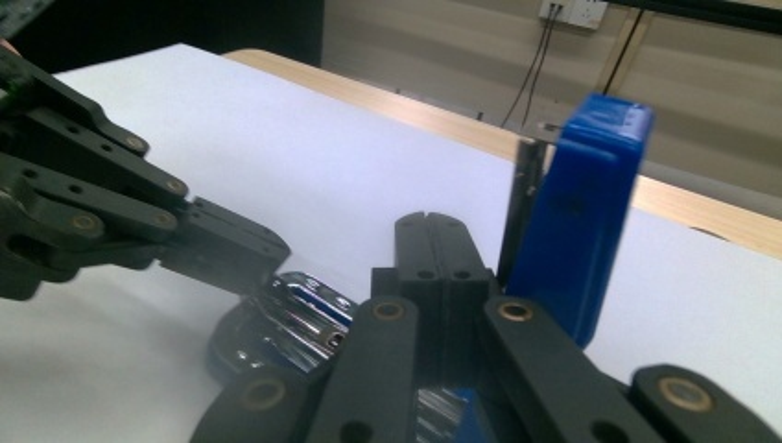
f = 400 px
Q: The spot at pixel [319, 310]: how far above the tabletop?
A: Approx. 1.8 cm
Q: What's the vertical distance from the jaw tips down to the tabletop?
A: Approx. 8.2 cm
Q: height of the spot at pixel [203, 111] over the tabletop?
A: Approx. 0.0 cm
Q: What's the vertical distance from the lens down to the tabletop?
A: Approx. 15.7 cm
